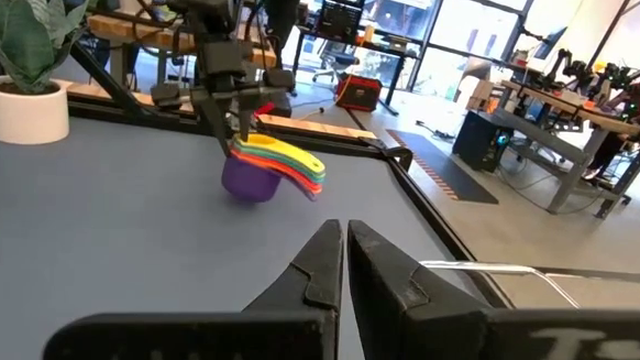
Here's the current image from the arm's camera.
(1) For this image, determine the depth of the spot at pixel (472, 225).
Solution: Around 2.44 m.
(2) For this image, determine the depth of the spot at pixel (311, 83).
Solution: Around 4.46 m.
(3) For this image, determine the depth of the spot at pixel (625, 218).
Solution: Around 3.24 m.
(4) For this image, determine the depth of the spot at pixel (328, 9).
Solution: Around 3.80 m.
(5) For this image, determine the depth of the spot at pixel (475, 260).
Solution: Around 0.50 m.
(6) For this image, determine the depth of the spot at pixel (14, 79).
Solution: Around 0.50 m.
